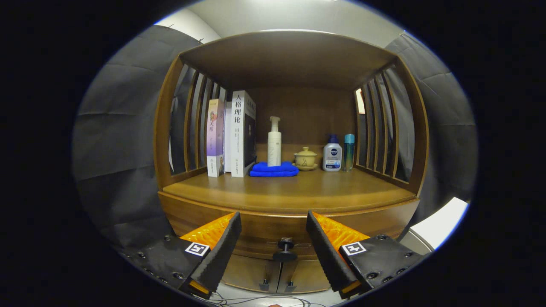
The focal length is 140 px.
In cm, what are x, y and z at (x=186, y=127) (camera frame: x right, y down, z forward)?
(-23.1, -9.4, 29.6)

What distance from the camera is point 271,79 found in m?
0.429

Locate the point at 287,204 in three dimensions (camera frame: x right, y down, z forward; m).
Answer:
(0.018, 0.081, 0.209)

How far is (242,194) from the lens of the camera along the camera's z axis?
246mm

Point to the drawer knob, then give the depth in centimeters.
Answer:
(285, 249), 16.4 centimeters

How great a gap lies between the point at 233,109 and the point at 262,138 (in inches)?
8.11

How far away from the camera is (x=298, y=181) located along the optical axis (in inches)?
12.95

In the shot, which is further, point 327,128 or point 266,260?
point 327,128

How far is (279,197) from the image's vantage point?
0.781 ft

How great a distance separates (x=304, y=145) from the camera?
524mm

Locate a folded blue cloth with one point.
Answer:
[274, 169]

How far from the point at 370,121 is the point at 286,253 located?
483mm

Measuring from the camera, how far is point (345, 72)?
31.9cm

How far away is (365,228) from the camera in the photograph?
0.175 m

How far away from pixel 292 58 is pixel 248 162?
1.205 feet

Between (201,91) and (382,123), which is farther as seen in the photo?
(201,91)

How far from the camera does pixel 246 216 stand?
0.188m

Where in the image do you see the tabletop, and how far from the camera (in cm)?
[290, 192], 26.4 cm

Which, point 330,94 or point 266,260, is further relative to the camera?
point 330,94

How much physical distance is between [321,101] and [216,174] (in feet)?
1.591
